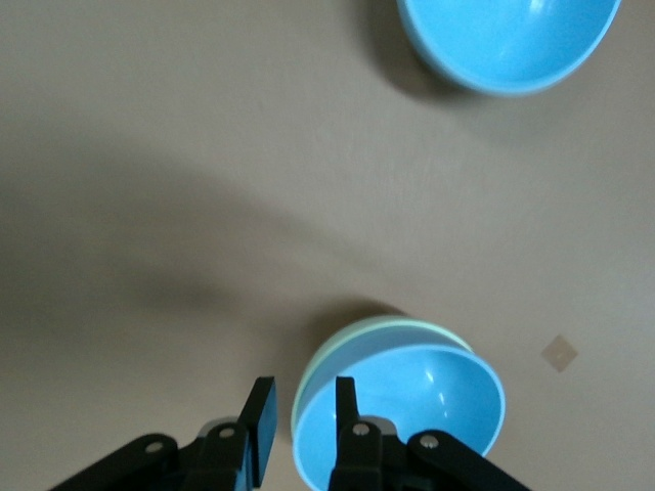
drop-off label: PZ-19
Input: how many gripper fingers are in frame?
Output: Two fingers are visible.
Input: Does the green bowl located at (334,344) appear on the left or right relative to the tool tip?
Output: right
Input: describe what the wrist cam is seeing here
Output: A black two-finger gripper is at a couple of stacked bowls, blue inside a pale green one, on a plain light surface, with another blue bowl at the top edge.
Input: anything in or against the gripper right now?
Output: It looks to be at the near side of a blue bowl, with one finger overlapping it, but I can't tell if it's actually gripped.
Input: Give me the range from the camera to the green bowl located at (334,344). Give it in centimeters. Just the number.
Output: 24.5
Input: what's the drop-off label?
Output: PZ-19
